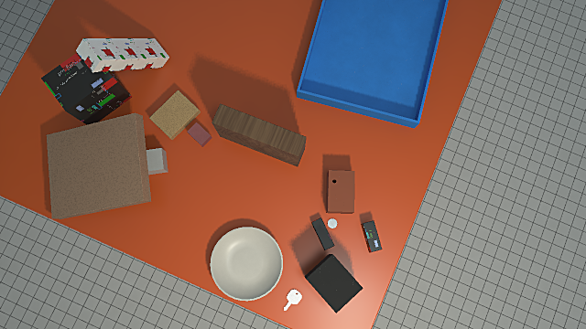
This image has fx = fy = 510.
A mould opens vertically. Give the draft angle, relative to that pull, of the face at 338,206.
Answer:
89°.
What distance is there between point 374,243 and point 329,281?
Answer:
5 inches.
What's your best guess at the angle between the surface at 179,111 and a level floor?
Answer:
0°.
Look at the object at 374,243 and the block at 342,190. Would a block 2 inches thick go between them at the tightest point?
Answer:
No.
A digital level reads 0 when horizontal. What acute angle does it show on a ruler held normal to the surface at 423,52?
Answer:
90°.
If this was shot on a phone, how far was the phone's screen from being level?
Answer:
10°.
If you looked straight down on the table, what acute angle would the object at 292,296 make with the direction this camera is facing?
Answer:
37°.
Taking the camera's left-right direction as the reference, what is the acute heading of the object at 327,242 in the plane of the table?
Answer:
65°.
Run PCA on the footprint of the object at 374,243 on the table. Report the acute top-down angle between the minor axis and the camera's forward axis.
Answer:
75°.
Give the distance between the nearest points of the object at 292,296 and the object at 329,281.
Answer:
1 inch.
